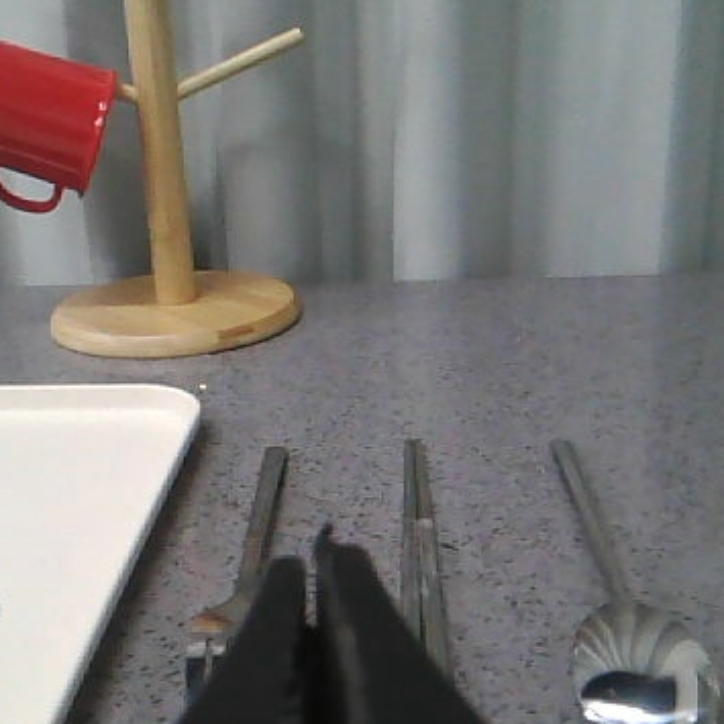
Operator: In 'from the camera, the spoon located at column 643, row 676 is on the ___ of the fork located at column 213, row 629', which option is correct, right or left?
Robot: right
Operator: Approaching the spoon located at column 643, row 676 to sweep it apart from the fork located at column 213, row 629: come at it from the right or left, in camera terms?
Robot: left
